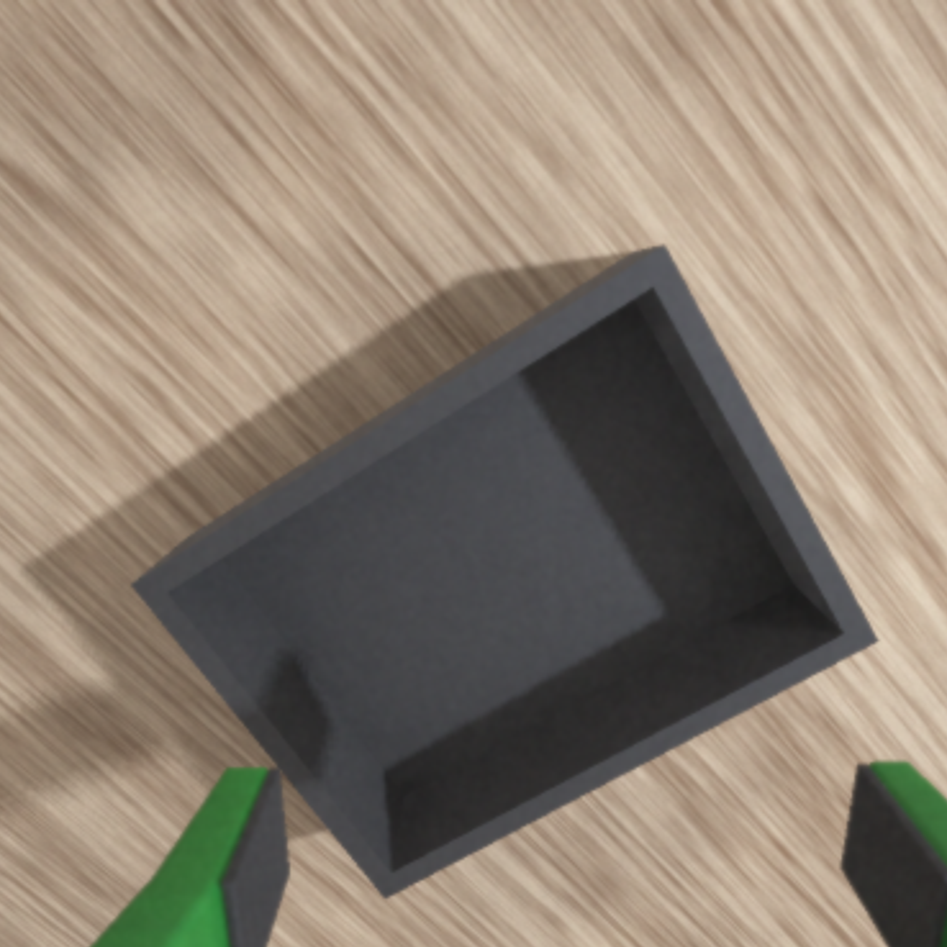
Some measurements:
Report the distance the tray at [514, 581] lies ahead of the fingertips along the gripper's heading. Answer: 7.2 cm.
